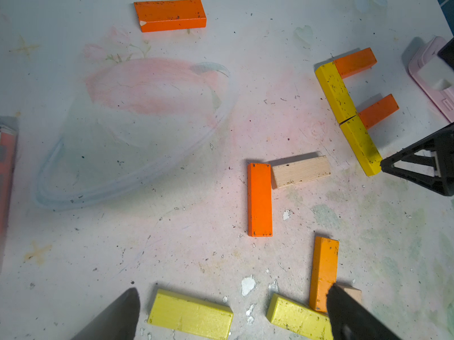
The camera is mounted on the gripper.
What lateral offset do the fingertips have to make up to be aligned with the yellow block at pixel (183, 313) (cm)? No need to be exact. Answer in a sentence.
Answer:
The left/right displacement of the yellow block at pixel (183, 313) relative to the tool tip is 5cm to the left.
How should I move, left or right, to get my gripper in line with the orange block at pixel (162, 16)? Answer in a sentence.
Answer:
Relative to the end effector, the orange block at pixel (162, 16) falls on the left.
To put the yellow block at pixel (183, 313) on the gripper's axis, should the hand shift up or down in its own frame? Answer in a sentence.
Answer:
To aim directly at the yellow block at pixel (183, 313), the end effector must shift, in its own frame, down.
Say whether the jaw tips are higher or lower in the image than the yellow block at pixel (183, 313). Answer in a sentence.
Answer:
In the image, the jaw tips appear higher than the yellow block at pixel (183, 313).
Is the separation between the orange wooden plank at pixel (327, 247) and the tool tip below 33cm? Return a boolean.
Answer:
true
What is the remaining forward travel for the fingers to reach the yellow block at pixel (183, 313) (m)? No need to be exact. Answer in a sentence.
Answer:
The forward offset of the yellow block at pixel (183, 313) from the gripper's fingertips along the approach axis is 0.06m.
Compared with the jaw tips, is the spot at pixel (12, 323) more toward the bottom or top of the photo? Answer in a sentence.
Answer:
The spot at pixel (12, 323) is nearer the bottom of the photo than the jaw tips.
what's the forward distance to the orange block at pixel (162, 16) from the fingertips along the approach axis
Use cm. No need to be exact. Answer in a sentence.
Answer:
Looking down the gripper's axis, the fingertips are behind the orange block at pixel (162, 16) by 25cm.
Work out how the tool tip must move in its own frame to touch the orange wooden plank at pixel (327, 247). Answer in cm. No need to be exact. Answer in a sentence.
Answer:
Using the gripper's own axes, the move from the fingertips to the orange wooden plank at pixel (327, 247) is 12cm to the right, 10cm down and 13cm forward.
